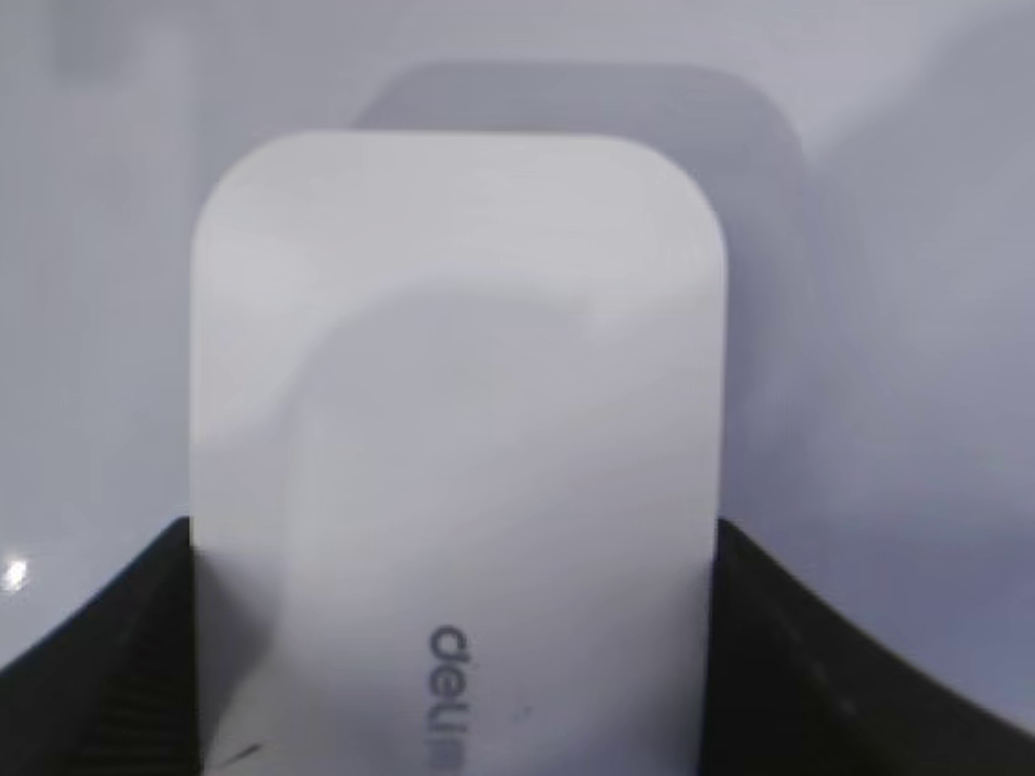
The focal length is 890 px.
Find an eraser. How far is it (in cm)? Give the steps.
Location: (452, 399)
Endpoints: (192, 490), (717, 496)
Size in the image = √((717 - 192)² + (496 - 490)²) = 525 px
True size ≈ 6.1 cm
Distance = focal length · true size / size in the image = 890 · 6.1 / 525 = 10.3 cm
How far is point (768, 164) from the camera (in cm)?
12.0
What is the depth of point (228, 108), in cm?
12.5
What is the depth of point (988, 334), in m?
0.121
